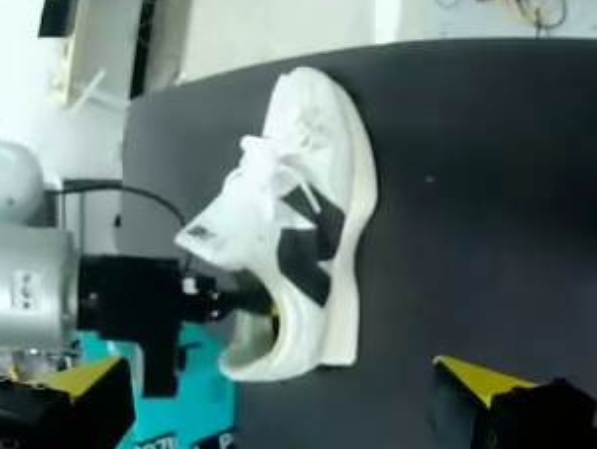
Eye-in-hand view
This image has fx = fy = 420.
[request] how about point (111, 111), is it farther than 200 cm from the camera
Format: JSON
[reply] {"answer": true}
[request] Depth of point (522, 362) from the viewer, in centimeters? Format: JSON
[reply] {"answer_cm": 25.9}
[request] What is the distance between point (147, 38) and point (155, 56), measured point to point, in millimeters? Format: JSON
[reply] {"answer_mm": 279}
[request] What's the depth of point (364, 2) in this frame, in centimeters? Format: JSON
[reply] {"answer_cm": 132.5}
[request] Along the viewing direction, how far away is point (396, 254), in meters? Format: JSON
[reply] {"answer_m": 0.351}
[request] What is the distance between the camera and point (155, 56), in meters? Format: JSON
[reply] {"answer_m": 2.943}
